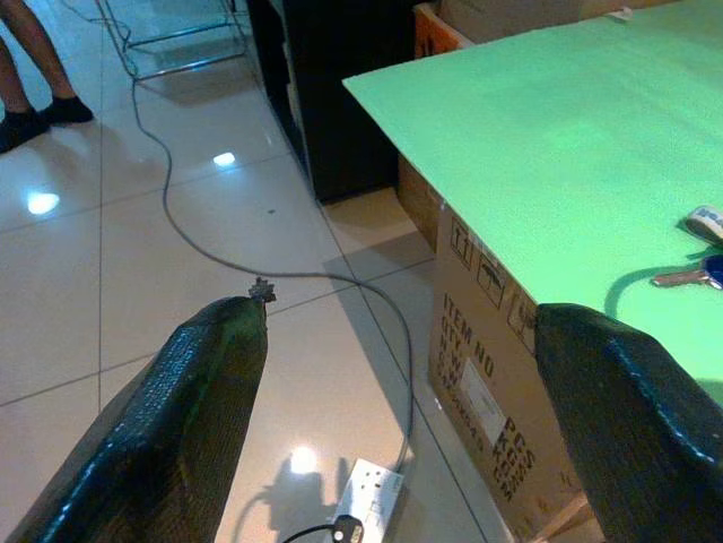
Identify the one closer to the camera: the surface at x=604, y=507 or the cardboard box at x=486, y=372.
The surface at x=604, y=507.
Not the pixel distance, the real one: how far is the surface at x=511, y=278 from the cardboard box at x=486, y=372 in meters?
0.312 meters.
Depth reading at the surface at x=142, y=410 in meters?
0.061 meters.
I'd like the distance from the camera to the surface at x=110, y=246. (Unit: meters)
1.043 meters.
